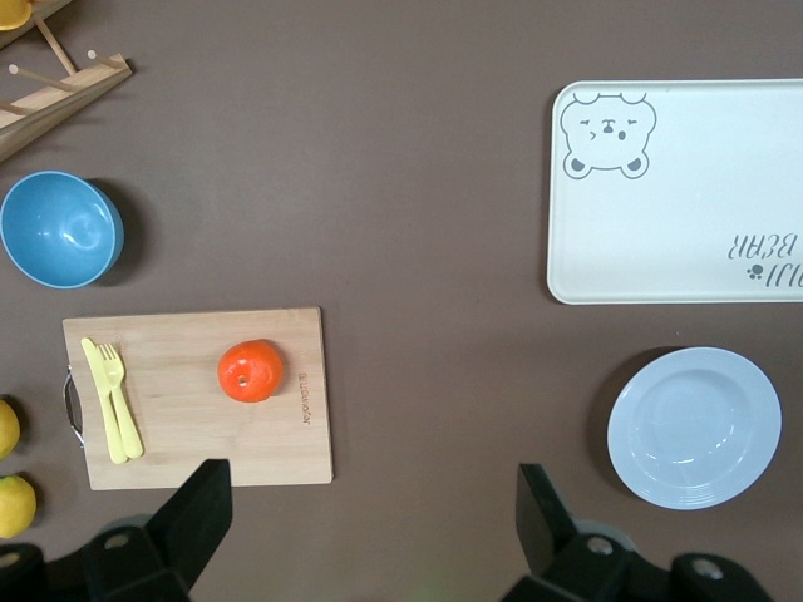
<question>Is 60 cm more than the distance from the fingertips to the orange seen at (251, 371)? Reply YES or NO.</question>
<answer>YES</answer>
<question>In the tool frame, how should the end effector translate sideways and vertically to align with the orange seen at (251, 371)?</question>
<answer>17.0 cm left / 4.9 cm down</answer>
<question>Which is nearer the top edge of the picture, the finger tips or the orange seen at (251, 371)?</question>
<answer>the orange seen at (251, 371)</answer>
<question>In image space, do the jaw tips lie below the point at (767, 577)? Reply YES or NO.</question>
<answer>NO</answer>
